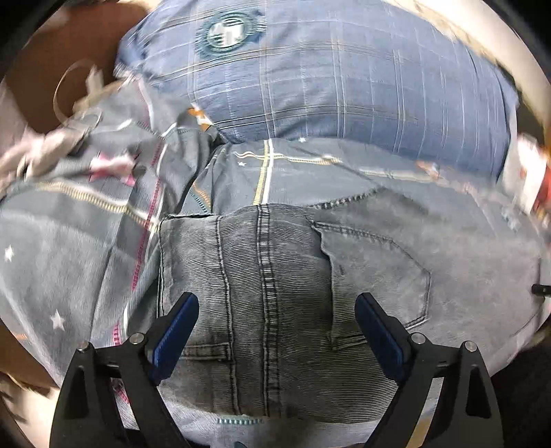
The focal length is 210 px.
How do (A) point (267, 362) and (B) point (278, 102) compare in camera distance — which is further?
(B) point (278, 102)

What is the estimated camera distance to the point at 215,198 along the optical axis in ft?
0.87

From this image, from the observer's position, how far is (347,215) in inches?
8.89

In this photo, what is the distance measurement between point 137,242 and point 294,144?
31.6 cm

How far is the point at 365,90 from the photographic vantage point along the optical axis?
33.4 cm

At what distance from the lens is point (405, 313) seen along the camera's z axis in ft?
0.49

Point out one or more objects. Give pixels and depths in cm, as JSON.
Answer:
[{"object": "pillow", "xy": [344, 79], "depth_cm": 32.6}]

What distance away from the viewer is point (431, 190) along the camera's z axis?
30.5 centimetres

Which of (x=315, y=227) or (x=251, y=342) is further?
(x=315, y=227)

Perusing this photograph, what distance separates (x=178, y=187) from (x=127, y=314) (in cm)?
18.8

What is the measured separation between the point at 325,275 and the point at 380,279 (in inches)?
2.11

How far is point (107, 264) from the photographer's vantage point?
0.15 m

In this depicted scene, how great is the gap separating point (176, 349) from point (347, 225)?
183mm

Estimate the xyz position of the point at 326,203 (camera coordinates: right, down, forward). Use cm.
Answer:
(6.4, -3.9, 25.5)

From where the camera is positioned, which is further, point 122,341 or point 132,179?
point 132,179

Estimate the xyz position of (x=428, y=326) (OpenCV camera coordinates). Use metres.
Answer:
(0.137, 0.082, 0.139)

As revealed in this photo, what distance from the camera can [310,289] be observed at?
0.16 meters

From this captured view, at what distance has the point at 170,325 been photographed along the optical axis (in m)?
0.08
